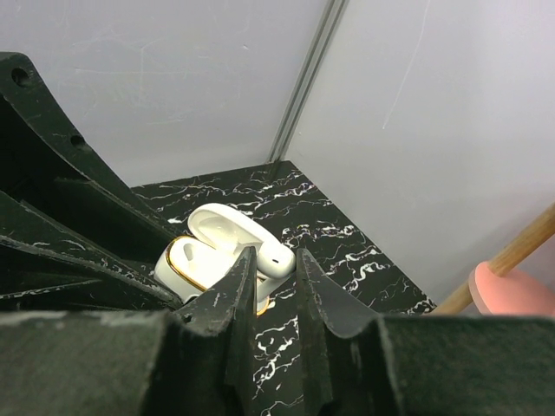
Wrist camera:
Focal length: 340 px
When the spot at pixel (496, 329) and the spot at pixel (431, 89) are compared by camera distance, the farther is the spot at pixel (431, 89).
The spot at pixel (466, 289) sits 55.8 cm from the camera.
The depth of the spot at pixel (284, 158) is 95.4 cm.
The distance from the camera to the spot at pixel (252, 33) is 65.0 cm.
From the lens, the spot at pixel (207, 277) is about 15.2 cm away.
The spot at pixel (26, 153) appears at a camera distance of 14.5 cm.
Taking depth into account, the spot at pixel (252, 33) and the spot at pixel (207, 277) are 62.2 cm apart.
